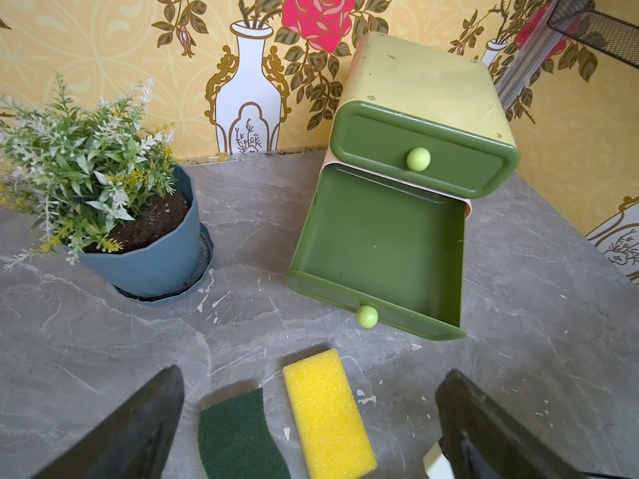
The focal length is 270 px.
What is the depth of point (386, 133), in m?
0.287
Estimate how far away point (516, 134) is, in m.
0.707
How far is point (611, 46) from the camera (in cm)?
52.3
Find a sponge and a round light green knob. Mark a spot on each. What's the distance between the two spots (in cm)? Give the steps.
Sponge: at (336, 446), depth ≈ 27.8 cm
Round light green knob: at (419, 157), depth ≈ 28.6 cm
Gap across the image ≈ 29.8 cm
Depth gap = 28.6 - 27.8 = 0.8 cm
Distance = sqrt(gap across the image^2 + depth gap^2) = sqrt(29.8^2 + 0.8^2) = 29.8 cm
